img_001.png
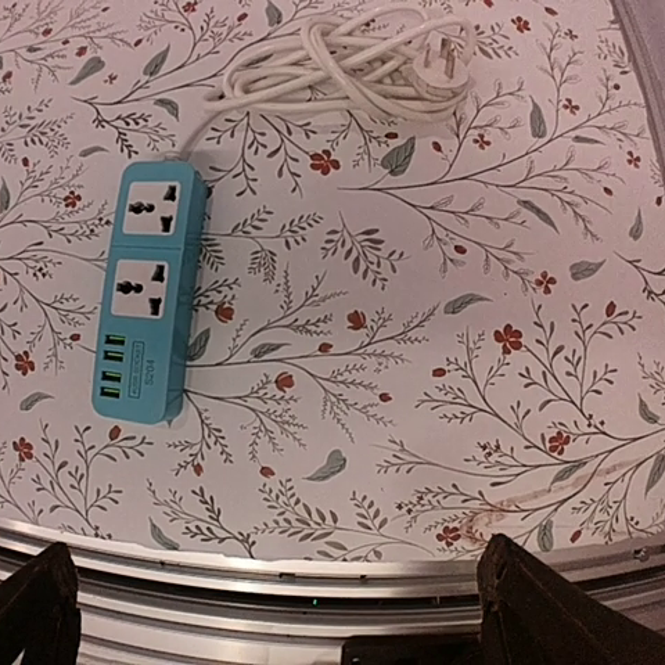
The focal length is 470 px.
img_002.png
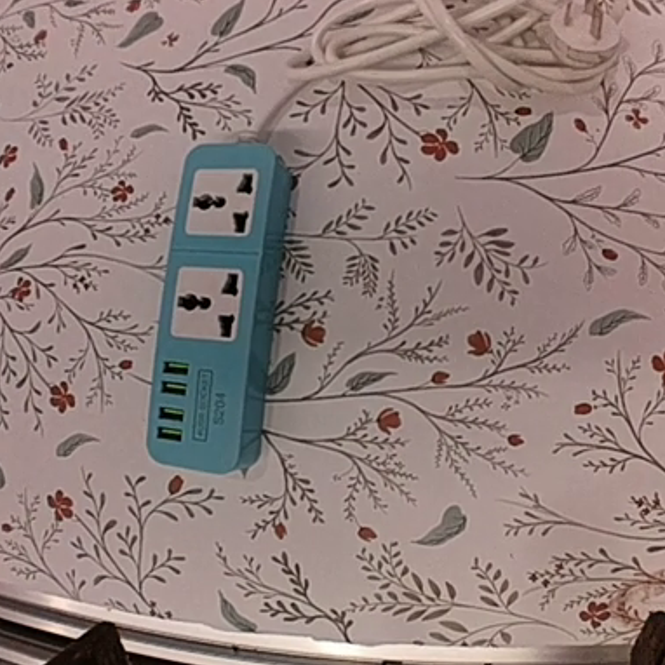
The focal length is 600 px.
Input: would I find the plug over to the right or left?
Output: right
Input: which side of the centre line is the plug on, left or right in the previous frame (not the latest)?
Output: right
